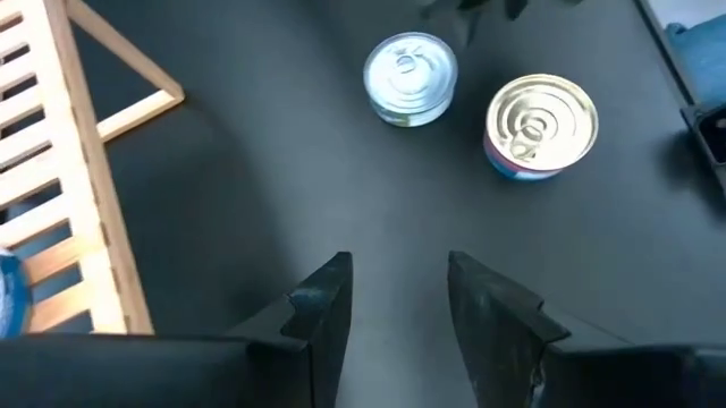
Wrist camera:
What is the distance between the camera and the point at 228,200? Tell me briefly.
It's roughly 37.5 cm from the lens.

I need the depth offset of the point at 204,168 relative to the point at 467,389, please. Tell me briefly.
Close to 8.7 cm.

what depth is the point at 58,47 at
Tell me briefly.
Looks like 23.1 cm.

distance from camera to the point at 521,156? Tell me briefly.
29.7 cm.

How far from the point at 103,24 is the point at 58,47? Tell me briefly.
10.2 cm or so.

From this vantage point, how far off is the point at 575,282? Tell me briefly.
The depth is 30.7 cm.

